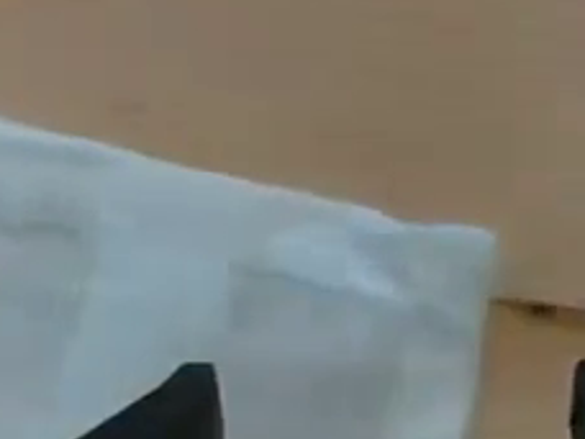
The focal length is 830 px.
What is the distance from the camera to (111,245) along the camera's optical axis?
14.8 centimetres

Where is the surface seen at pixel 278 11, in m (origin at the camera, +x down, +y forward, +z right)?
(-0.034, 0.140, -0.002)

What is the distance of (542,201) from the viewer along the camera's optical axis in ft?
0.445

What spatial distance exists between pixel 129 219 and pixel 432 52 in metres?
0.059

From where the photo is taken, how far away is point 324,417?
145 mm

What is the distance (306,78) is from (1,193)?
0.189 feet

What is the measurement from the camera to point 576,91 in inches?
5.24

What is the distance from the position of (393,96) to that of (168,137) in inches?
1.53

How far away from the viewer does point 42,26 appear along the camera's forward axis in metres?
0.146

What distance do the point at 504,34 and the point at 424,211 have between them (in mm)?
31

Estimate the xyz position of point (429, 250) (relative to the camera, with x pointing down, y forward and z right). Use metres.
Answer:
(0.005, 0.139, 0.023)

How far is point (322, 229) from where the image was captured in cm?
14.2

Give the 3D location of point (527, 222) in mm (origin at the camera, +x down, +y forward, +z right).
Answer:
(0, 136, 39)

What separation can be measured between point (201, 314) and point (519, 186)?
5.9 centimetres

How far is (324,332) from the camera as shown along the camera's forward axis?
14.4 cm

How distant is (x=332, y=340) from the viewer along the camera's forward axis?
0.471 ft

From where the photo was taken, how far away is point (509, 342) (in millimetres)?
139

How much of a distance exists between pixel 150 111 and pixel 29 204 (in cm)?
2.7
